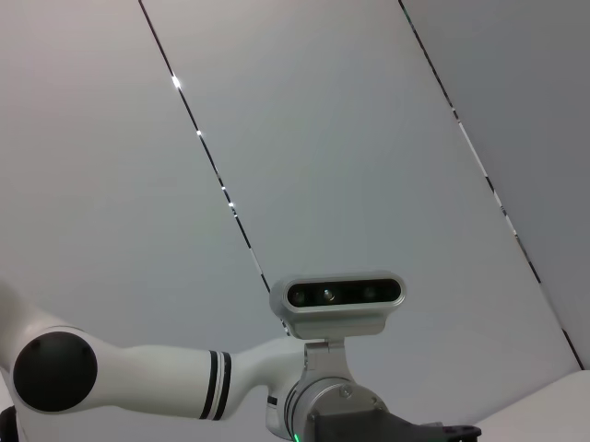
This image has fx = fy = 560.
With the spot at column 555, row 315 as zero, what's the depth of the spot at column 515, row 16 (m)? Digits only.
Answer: -0.196
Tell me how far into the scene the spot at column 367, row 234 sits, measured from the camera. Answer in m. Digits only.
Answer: 0.895
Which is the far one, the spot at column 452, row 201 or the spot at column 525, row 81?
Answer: spot at column 452, row 201
